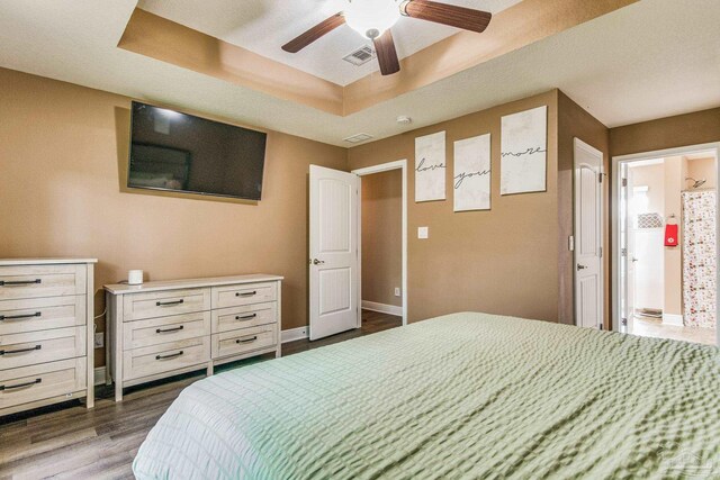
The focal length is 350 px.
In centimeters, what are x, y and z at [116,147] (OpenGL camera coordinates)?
(-197, 74, -282)

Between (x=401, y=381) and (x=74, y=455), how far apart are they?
191 cm

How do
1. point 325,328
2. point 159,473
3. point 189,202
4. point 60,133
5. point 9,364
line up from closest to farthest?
1. point 159,473
2. point 9,364
3. point 60,133
4. point 189,202
5. point 325,328

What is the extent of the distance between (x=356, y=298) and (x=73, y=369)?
2.80 metres

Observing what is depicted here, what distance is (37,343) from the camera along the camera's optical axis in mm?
2154

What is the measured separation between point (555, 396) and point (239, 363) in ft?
9.53

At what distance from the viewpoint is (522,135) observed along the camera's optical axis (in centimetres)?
294

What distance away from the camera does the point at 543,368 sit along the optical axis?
1206 mm

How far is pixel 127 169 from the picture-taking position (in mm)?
2834

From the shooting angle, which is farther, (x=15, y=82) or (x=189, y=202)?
(x=189, y=202)

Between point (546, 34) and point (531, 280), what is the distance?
179 cm

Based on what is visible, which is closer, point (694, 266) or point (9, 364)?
point (9, 364)

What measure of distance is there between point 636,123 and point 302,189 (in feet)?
11.9

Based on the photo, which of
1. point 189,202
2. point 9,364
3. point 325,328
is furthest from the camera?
point 325,328

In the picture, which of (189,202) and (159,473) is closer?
(159,473)

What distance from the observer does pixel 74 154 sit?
2.64m

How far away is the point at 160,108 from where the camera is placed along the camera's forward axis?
9.45 feet

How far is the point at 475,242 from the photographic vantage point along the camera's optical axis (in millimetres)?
3268

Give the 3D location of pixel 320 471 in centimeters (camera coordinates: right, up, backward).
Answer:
(-8, -45, -68)

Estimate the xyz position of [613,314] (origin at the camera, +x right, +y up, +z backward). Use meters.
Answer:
(2.71, -0.79, -3.74)

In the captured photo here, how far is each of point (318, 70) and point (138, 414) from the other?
9.48 ft

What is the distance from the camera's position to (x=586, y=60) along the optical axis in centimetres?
232

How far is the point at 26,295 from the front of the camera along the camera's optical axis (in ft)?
6.92
